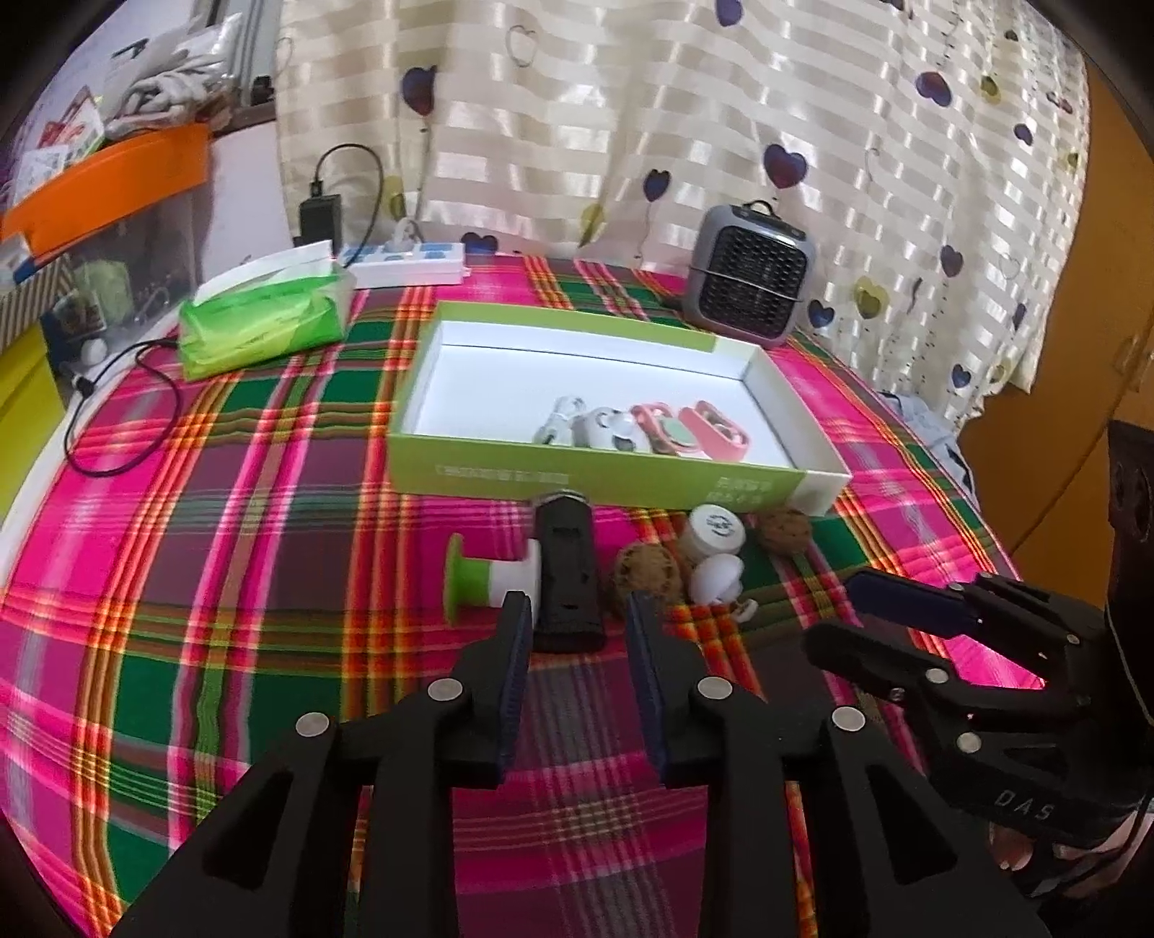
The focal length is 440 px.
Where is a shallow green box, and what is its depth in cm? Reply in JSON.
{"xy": [614, 473], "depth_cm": 19.7}
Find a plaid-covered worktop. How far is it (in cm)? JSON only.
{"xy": [217, 520], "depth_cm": 16.1}
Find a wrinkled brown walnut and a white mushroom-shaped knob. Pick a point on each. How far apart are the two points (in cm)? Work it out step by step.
Wrinkled brown walnut: at (648, 571), depth: about 15.9 cm
White mushroom-shaped knob: at (716, 578), depth: about 16.8 cm
Gap across the image: about 3.0 cm
Depth gap = 16.8 - 15.9 = 0.9 cm
Total distance = sqrt(gap across the image^2 + depth gap^2) = sqrt(3.0^2 + 0.9^2) = 3.1 cm
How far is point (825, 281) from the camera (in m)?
0.527
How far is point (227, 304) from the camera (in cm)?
22.7
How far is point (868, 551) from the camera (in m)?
0.227
